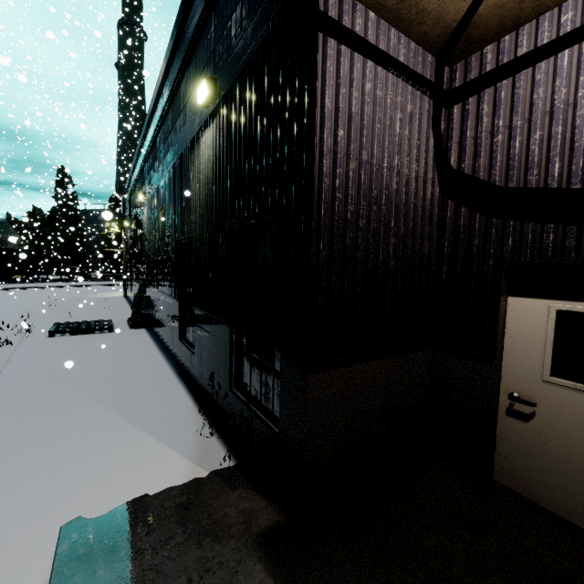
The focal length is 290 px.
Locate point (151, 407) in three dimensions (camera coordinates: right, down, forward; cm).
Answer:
(-257, 210, 532)

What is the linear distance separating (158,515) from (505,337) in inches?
163

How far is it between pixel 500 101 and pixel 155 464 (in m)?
5.90

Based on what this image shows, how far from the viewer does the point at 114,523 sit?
9.40 feet

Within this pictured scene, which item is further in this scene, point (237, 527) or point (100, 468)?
point (100, 468)

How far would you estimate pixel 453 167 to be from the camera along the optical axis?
11.7 feet

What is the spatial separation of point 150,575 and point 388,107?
15.5 feet

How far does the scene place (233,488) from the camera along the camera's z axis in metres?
3.32

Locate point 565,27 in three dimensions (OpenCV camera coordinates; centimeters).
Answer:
(251, -243, 268)

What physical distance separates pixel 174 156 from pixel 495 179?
23.2 ft

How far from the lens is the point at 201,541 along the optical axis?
8.46ft

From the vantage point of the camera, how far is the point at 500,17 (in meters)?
2.86

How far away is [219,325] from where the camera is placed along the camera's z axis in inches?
190

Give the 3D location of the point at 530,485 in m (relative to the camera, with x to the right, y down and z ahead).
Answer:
(2.54, 2.06, 3.11)

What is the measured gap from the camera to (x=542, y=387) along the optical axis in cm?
301

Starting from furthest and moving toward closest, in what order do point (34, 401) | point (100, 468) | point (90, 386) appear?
point (90, 386) > point (34, 401) > point (100, 468)

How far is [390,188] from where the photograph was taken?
3170mm

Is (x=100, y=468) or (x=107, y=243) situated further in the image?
(x=107, y=243)

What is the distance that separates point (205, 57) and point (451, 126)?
191 inches

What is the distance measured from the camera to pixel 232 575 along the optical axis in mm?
2266

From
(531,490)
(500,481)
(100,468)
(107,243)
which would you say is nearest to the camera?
(531,490)

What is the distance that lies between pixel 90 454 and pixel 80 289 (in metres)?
34.8

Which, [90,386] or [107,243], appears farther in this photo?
[107,243]
